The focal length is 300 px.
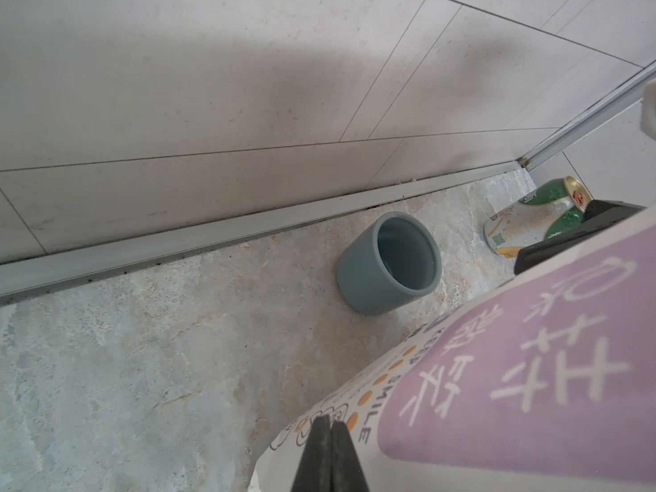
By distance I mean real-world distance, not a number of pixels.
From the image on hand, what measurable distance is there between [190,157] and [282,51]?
0.095m

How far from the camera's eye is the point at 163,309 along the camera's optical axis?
0.229m

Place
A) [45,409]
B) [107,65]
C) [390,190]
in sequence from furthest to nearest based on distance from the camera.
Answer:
[390,190], [45,409], [107,65]

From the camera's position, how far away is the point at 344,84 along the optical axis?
0.236 meters

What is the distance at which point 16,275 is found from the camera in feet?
0.654

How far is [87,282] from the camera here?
0.215m

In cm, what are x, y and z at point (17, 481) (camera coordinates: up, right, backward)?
(-12.3, -17.4, -16.2)

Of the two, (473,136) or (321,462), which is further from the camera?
(473,136)

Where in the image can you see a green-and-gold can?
(532, 215)

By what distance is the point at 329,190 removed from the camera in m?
0.359

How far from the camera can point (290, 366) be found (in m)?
0.254

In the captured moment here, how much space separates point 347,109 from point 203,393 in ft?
0.794

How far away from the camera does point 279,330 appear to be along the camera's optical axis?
0.262m

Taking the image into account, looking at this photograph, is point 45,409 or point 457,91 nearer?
point 45,409

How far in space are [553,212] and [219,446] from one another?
0.435m

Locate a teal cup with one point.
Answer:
(387, 262)

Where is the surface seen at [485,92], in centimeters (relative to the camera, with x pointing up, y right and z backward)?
(16.2, 17.9, -34.5)

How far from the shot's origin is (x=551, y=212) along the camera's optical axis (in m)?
0.381

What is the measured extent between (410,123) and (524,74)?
0.503 feet
